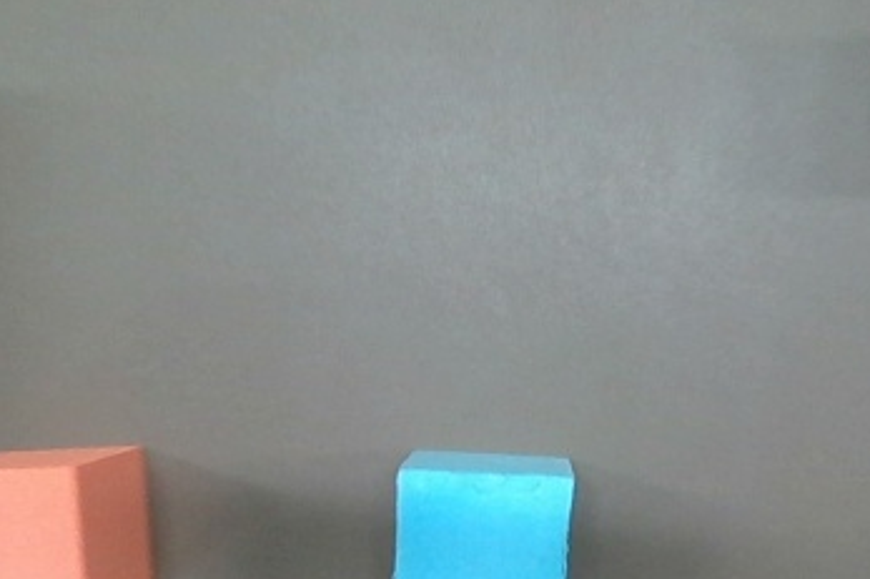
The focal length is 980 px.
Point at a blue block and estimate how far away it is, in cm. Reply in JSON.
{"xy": [485, 552], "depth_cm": 33.2}
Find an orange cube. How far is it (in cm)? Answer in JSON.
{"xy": [18, 547], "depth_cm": 32.8}
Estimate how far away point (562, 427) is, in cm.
38.5
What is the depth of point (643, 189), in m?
0.376
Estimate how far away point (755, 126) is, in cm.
37.5
